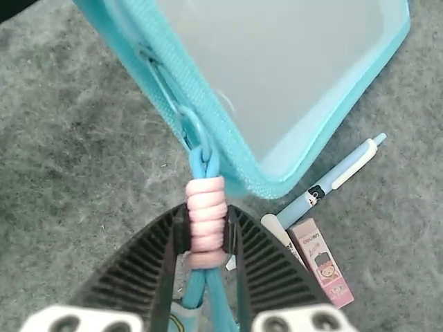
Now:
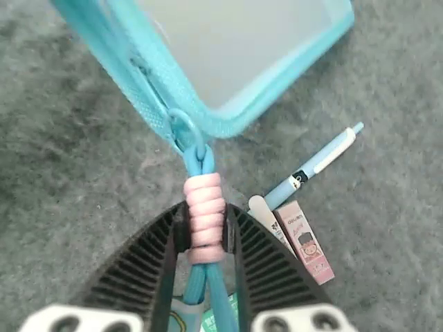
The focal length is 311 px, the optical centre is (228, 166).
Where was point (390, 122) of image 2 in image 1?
[413, 129]
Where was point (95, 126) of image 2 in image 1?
[97, 141]
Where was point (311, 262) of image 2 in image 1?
[328, 284]
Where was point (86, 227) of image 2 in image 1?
[89, 248]
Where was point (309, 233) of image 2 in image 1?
[326, 253]
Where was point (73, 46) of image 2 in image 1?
[71, 55]
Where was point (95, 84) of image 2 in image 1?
[96, 95]
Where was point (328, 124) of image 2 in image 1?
[346, 133]
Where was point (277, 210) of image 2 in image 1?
[291, 229]
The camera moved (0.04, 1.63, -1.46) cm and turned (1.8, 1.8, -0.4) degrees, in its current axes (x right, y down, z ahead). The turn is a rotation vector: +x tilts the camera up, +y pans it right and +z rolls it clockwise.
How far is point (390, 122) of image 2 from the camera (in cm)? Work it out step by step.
Match in image 1: (413, 129)
Lens distortion: small
With the camera's turn undone = (413, 129) rotated by (-1.8, -1.8, 0.4) degrees = (400, 141)
Shift in y = 141 - 122 = 19 px
Pixels from centre = 141 - 166 = -25 px
Depth = (focal length * move down - pixels from centre * move ahead) / shift = (311 * 1.63 - (-25) * (-1.46)) / 19 = (506.93 - 36.5) / 19 = 470.43 / 19 = 24.8 cm
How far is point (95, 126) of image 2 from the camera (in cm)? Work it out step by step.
Match in image 1: (97, 141)
Lens distortion: small
With the camera's turn undone = (97, 141) rotated by (-1.8, -1.8, 0.4) degrees = (86, 150)
Shift in y = 150 - 126 = 24 px
Pixels from centre = 150 - 166 = -16 px
Depth = (focal length * move down - pixels from centre * move ahead) / shift = (311 * 1.63 - (-16) * (-1.46)) / 24 = (506.93 - 23.36) / 24 = 483.57 / 24 = 20.1 cm
